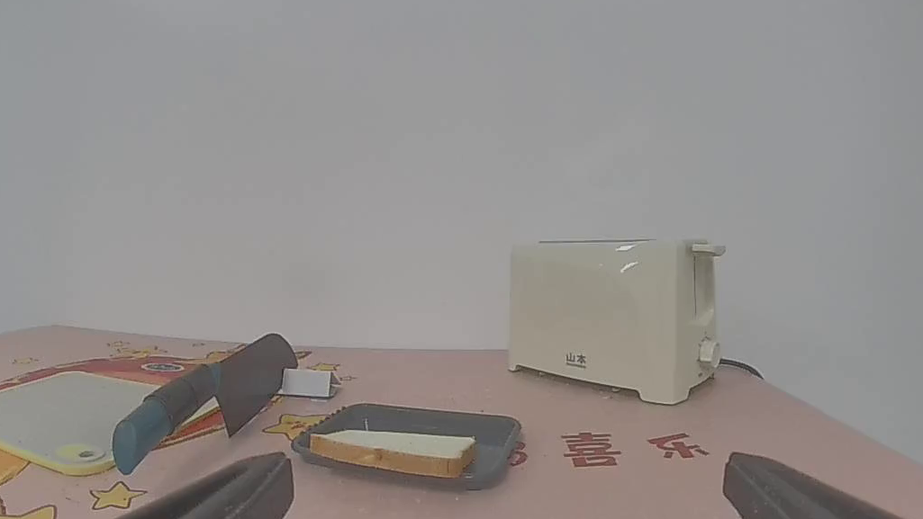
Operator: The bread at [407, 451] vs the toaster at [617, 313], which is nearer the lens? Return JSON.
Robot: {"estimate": "bread"}
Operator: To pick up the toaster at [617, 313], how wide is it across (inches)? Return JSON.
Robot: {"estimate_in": 5.9}
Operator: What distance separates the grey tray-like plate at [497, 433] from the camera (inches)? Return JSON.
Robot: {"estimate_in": 14.0}
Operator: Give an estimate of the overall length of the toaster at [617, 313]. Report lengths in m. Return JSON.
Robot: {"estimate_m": 0.234}
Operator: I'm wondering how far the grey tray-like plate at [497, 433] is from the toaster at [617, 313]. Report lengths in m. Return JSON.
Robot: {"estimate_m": 0.175}
